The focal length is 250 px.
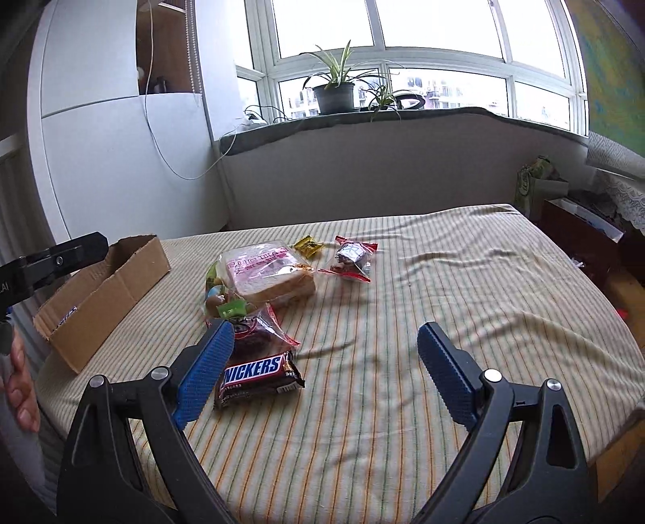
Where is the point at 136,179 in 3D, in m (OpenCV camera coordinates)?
(-0.465, -0.187, 0.469)

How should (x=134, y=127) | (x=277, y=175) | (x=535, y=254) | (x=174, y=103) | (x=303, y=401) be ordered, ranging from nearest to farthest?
(x=303, y=401) < (x=535, y=254) < (x=134, y=127) < (x=174, y=103) < (x=277, y=175)

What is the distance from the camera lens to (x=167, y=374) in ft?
0.21

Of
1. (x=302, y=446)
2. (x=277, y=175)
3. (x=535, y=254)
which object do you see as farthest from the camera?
(x=277, y=175)

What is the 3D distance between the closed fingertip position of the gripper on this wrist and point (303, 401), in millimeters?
77

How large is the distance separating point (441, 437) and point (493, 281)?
0.609 feet

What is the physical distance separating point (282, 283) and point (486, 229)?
0.30 metres

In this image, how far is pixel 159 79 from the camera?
0.59 metres

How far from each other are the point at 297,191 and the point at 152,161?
48.2 centimetres

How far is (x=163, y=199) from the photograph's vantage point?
57.3cm

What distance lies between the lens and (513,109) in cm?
107.0

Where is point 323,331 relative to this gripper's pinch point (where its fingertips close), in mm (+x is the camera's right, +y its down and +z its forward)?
(-1, 33, 88)

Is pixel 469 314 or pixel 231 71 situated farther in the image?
pixel 231 71

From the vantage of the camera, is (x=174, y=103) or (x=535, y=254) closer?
(x=535, y=254)

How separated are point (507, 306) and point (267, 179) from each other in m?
0.80

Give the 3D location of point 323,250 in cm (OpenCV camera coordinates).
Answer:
(-0.1, -0.6, 34.5)

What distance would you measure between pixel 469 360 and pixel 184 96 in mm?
912

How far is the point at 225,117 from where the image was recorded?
2.738 feet

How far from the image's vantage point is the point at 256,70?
3.866 feet

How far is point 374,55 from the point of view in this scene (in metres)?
1.10

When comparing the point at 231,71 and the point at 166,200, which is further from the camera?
the point at 231,71

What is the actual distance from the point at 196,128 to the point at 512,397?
0.93m

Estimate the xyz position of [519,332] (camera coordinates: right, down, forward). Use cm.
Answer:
(17.4, 6.9, 16.2)

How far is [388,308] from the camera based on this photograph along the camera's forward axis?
0.23 meters

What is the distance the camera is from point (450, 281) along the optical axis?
9.68 inches

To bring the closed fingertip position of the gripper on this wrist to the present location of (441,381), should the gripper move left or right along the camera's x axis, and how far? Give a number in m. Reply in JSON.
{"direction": "right", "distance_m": 0.043}

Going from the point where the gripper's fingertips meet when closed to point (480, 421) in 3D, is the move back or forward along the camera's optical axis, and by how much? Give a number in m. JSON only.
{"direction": "back", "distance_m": 0.084}
